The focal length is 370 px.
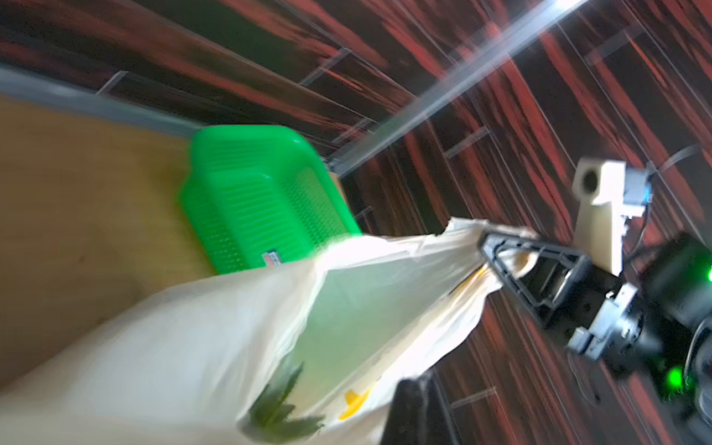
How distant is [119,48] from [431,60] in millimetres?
511

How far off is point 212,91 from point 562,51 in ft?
2.127

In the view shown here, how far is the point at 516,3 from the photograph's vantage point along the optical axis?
640 mm

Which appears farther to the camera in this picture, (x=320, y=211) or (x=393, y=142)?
(x=393, y=142)

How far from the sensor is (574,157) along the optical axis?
65.5 centimetres

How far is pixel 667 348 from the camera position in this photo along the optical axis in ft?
0.952

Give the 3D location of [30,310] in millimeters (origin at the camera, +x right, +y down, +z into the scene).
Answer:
(-296, 72, 401)

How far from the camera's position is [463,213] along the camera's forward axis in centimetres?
77.8

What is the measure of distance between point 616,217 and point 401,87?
0.578m

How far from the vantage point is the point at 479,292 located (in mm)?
294

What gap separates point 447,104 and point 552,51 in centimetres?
23.7

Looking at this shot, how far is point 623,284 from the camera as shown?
0.260 metres

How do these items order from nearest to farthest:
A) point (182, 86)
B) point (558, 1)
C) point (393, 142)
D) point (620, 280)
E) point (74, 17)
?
1. point (620, 280)
2. point (74, 17)
3. point (182, 86)
4. point (558, 1)
5. point (393, 142)

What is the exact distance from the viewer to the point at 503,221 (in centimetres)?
73.1

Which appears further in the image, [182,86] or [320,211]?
[320,211]

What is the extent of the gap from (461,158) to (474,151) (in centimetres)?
3.4

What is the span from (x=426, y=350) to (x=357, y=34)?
0.480 meters

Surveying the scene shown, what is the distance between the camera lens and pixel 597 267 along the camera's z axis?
0.910ft

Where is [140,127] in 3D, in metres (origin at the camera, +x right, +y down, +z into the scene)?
(-0.301, -0.131, 0.570)

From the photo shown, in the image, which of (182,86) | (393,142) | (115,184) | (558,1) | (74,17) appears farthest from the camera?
(393,142)

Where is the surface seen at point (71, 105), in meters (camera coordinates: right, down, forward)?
(-0.348, -0.140, 0.509)

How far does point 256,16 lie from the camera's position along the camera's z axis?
0.496 metres

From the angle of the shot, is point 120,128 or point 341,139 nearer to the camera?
point 120,128
